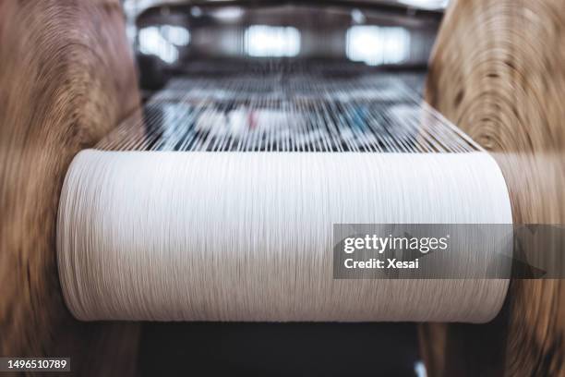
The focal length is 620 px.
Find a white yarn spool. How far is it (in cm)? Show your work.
Location: (264, 235)
Edges: (57, 238), (508, 220)
Apparent size = sqrt((508 - 57)^2 + (238 - 220)^2) = 451 px
True size: about 108.0 cm
Depth = focal length * true size / apparent size = 620 * 108.0 / 451 = 148.5 cm
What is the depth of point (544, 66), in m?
1.406
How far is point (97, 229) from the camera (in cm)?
146.6
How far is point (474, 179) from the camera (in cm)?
150.5
